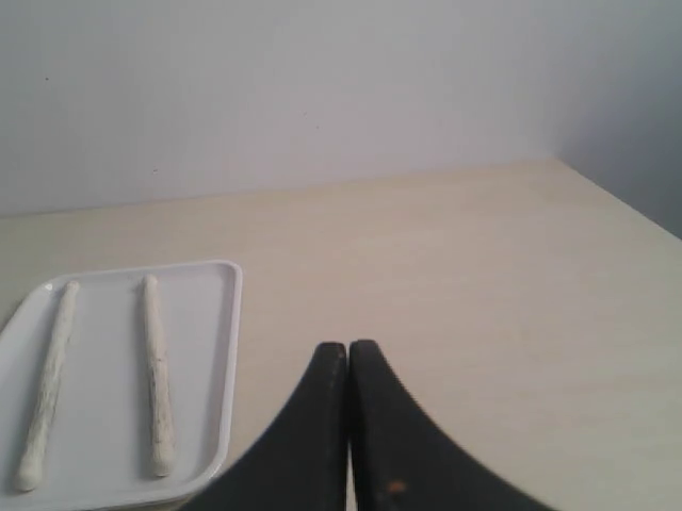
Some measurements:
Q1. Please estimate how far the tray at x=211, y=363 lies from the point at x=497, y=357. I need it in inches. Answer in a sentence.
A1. The distance of the tray at x=211, y=363 from the point at x=497, y=357 is about 8.5 inches.

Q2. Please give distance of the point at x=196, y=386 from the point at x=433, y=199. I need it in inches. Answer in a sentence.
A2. Taking depth into account, the point at x=196, y=386 and the point at x=433, y=199 are 15.0 inches apart.

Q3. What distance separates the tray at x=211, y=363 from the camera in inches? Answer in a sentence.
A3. Relative to the camera, the tray at x=211, y=363 sits at a depth of 15.9 inches.

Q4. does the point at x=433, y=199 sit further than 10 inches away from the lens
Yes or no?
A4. yes

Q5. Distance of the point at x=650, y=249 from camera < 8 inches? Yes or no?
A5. no

